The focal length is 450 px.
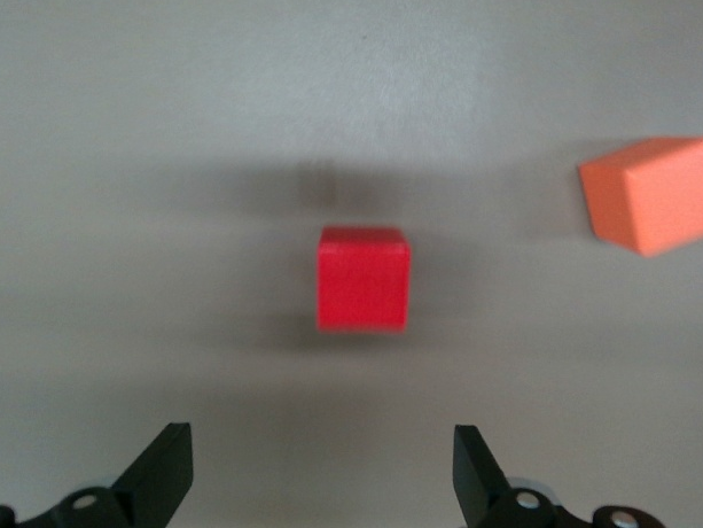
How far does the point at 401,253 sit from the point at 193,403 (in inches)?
7.75

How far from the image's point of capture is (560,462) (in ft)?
1.127

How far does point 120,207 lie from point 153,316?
0.075 m

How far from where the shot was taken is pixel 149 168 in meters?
0.271

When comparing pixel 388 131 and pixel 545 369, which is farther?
pixel 545 369

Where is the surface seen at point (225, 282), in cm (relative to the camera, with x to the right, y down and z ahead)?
(-8.3, 1.3, 29.4)

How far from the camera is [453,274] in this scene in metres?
0.295

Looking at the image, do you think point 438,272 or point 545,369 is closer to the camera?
point 438,272

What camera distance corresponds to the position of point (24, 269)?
0.946 feet

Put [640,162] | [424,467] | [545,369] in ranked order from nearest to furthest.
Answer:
[640,162], [545,369], [424,467]

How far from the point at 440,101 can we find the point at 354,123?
0.052m

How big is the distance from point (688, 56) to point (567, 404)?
23.8cm

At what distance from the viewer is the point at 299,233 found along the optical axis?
0.285 m

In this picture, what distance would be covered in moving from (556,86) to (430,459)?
0.275m

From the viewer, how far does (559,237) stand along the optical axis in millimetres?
288

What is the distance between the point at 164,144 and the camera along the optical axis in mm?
267

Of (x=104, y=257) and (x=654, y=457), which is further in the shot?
(x=654, y=457)

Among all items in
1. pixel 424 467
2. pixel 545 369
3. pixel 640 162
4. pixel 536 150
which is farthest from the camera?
pixel 424 467

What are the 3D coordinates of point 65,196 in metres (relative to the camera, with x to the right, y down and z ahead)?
(-0.178, -0.042, 0.275)

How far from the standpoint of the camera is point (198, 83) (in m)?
0.257

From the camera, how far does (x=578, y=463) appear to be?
0.344 m

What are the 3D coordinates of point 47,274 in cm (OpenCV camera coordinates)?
(-20.0, 0.7, 29.0)

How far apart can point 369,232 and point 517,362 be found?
0.482 feet
